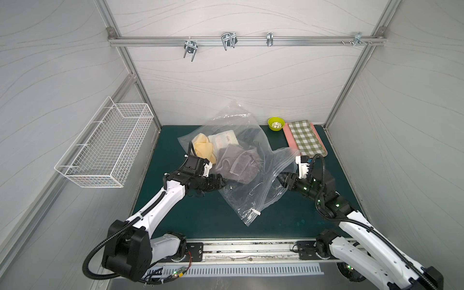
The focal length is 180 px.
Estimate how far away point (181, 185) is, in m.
0.565
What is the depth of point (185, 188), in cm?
57.9
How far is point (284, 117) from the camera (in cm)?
123.1
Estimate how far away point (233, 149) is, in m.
0.987
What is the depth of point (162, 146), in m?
1.126
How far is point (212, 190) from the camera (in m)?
0.738
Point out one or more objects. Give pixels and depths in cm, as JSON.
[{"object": "green small bowl", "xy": [275, 123], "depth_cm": 121.4}]
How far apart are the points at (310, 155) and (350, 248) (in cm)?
54.9
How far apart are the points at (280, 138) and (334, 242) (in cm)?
68.0
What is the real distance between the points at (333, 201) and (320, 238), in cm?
20.1
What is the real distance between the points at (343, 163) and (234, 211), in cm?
76.1
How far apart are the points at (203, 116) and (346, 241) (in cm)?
99.4
